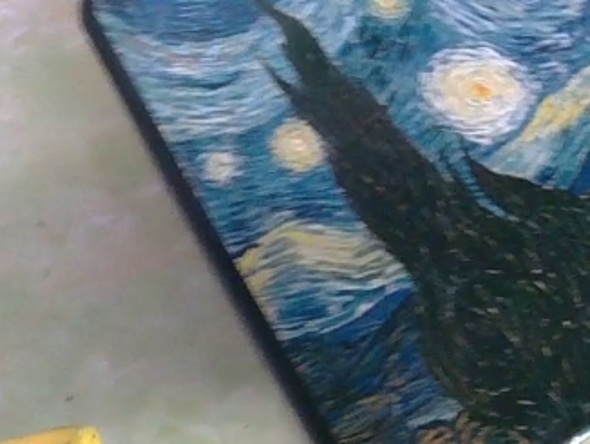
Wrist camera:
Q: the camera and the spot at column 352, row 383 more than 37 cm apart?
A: no
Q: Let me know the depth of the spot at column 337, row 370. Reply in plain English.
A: 16.9 cm.
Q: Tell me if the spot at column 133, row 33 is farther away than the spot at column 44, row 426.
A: no
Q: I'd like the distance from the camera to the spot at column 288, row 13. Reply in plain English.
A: Close to 20.7 cm.
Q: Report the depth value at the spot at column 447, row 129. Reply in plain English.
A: It's about 19.2 cm away.
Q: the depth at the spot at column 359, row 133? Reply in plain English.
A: That's 19.2 cm.
